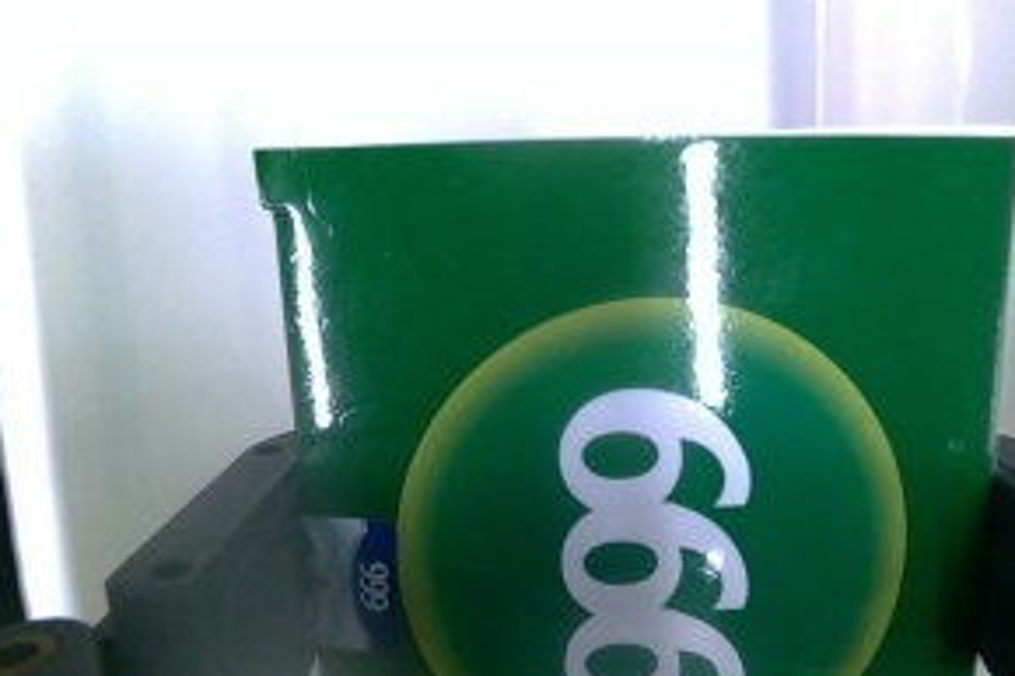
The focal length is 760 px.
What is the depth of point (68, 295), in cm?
23.3
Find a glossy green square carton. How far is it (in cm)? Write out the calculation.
Location: (645, 341)
Edge pixels: (302, 486), (985, 486)
Span in pixels = 985 − 302 = 683 px
Actual span ≈ 7.3 cm
Distance from the camera = focal length × actual span / span in pixels = 760 × 7.3 / 683 = 8.1 cm
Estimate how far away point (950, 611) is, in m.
0.08
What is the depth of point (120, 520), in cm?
24.4
